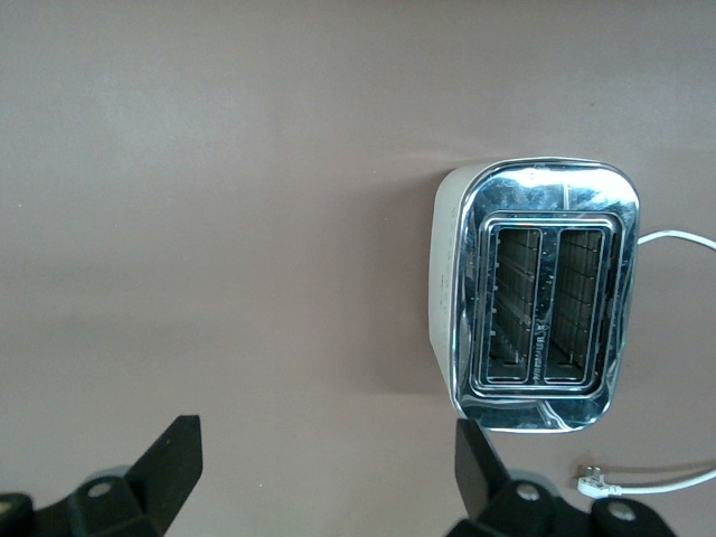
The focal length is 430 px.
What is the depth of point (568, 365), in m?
0.410
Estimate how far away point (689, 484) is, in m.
0.602
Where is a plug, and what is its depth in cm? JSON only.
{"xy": [599, 483], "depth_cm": 59.3}
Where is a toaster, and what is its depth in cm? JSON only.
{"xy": [543, 302], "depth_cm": 37.5}
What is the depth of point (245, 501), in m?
0.630
